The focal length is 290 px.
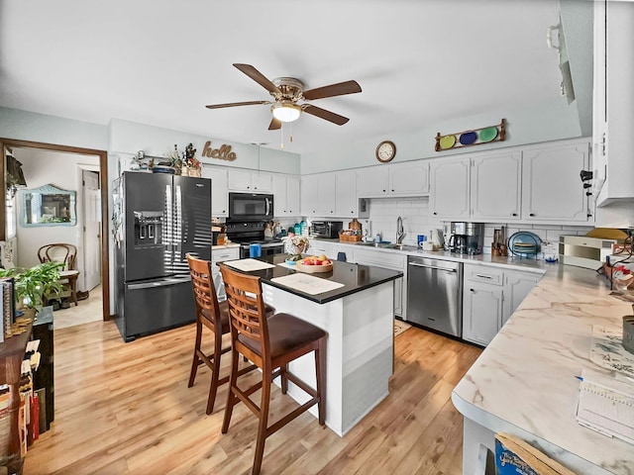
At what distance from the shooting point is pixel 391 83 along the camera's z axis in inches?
98.3

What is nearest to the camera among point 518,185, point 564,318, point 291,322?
point 564,318

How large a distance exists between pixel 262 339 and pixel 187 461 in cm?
86

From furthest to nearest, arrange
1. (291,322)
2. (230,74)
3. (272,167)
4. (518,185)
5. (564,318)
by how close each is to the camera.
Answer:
1. (272,167)
2. (518,185)
3. (230,74)
4. (291,322)
5. (564,318)

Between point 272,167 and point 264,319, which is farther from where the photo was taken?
point 272,167

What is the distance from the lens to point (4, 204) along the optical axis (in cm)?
311

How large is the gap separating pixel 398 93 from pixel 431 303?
2286mm

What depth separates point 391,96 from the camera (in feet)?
9.08

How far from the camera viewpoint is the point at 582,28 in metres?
1.24

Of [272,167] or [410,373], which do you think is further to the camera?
[272,167]

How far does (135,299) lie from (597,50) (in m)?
3.86

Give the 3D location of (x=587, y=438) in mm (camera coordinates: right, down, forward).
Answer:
(602, 448, 640)

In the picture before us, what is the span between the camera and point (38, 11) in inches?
63.9

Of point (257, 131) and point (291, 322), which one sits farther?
point (257, 131)

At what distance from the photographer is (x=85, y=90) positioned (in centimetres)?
266

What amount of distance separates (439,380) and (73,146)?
4.72 m

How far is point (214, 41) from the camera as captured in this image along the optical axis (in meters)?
1.90

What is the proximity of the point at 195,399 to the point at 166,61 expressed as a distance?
2.55m

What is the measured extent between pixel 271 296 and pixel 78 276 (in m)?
4.22

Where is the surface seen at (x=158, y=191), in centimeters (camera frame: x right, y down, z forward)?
(-180, -52, 325)

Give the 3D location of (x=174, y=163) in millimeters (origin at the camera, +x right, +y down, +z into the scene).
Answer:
(-1784, -926, 3617)

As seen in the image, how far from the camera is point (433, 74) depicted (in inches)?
91.6

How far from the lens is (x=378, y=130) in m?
3.87
